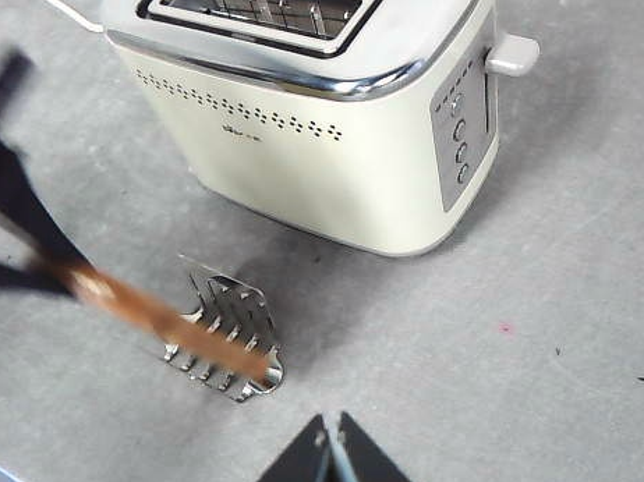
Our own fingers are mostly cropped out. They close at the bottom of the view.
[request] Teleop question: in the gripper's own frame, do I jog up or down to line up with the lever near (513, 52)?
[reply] up
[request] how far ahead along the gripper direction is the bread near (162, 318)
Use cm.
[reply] 22.1 centimetres
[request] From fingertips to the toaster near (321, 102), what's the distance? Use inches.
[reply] 10.4 inches
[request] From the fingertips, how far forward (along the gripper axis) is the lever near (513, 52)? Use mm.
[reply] 299 millimetres
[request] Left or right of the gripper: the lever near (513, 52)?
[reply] right
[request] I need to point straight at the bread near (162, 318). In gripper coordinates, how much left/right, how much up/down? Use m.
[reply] 0.095 metres to the left / 0.060 metres down
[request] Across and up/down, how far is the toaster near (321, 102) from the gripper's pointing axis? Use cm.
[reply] 0.6 centimetres to the left / 5.3 centimetres up
